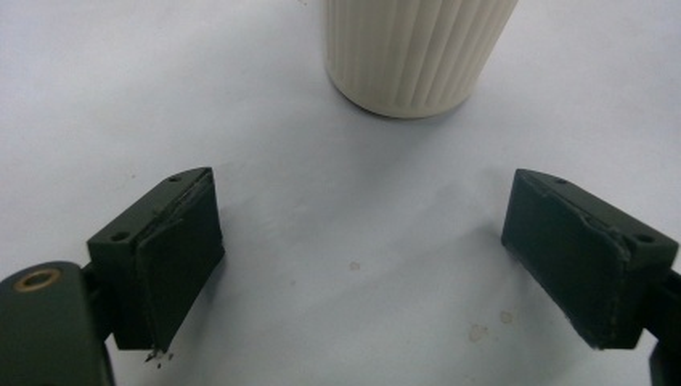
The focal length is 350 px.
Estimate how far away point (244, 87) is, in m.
0.126
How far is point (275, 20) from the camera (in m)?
0.141
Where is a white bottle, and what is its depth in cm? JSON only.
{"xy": [410, 47], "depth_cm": 9.5}
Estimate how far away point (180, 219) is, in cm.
7.2
